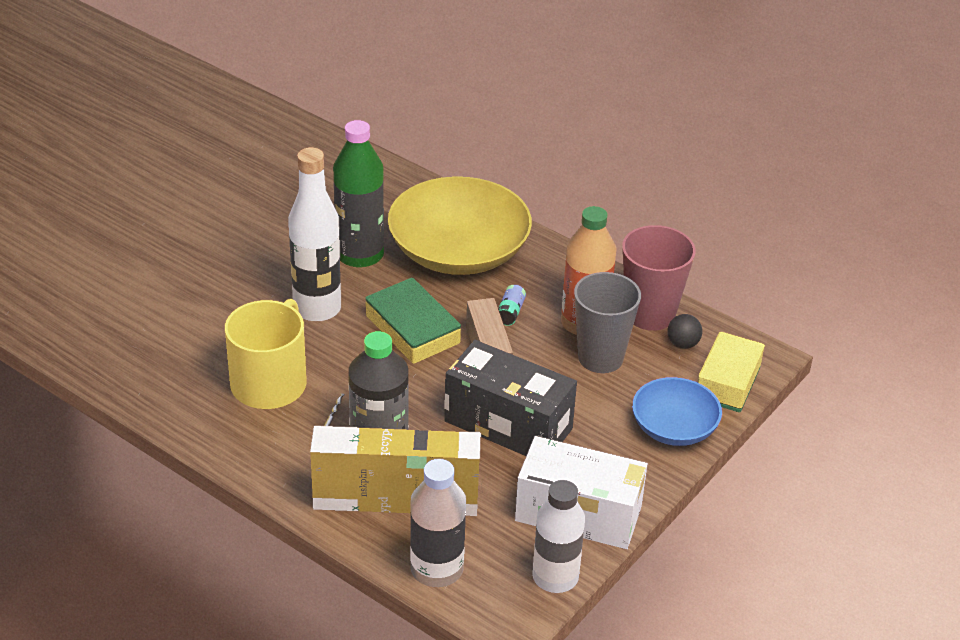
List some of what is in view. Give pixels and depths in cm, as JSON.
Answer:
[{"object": "cup", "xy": [604, 319], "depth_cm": 195.1}]

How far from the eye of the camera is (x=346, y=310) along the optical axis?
2.094 m

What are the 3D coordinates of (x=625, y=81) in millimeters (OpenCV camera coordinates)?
(322, -528, 3704)

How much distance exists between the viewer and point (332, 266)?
2032mm

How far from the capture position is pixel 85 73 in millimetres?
2476

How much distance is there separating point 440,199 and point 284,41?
65.78 inches

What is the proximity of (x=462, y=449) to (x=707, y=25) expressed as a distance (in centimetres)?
232.3

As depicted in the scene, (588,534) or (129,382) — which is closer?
(588,534)

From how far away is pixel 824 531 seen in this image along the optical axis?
2.723 m

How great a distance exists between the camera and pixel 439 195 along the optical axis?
222.8cm

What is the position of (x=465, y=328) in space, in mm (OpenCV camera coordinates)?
(-18, 11, 2075)

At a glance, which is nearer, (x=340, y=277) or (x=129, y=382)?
(x=129, y=382)

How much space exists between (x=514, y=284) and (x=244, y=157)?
0.454 m

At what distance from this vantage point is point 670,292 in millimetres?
2035

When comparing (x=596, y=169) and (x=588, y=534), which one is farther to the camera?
(x=596, y=169)

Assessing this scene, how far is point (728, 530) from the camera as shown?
271.8 centimetres

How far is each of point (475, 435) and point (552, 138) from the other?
1.805m

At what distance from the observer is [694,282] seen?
10.462 feet
